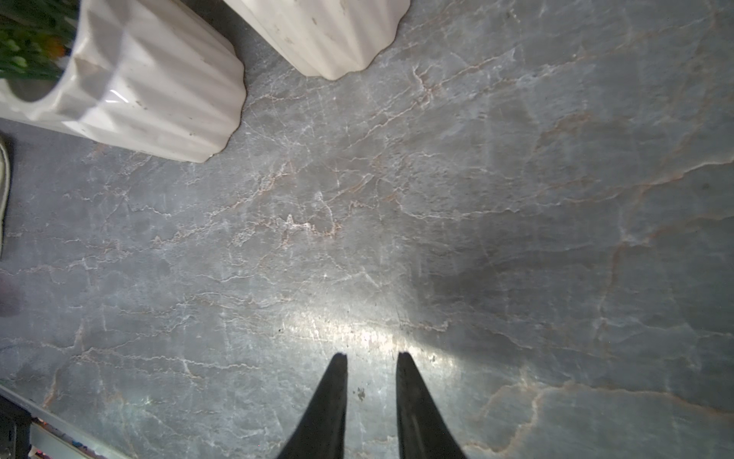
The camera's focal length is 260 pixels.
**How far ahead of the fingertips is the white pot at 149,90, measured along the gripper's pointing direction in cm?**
8.1

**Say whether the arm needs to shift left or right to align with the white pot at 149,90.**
left

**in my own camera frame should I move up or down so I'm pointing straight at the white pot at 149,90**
up

